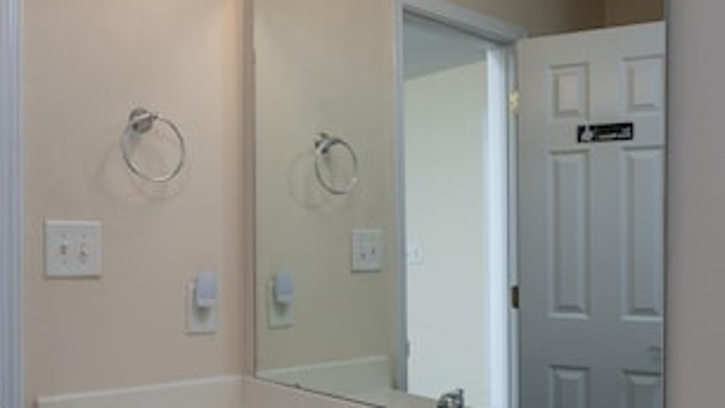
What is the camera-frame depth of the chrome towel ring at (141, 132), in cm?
171.0
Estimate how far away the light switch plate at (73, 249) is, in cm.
161.8
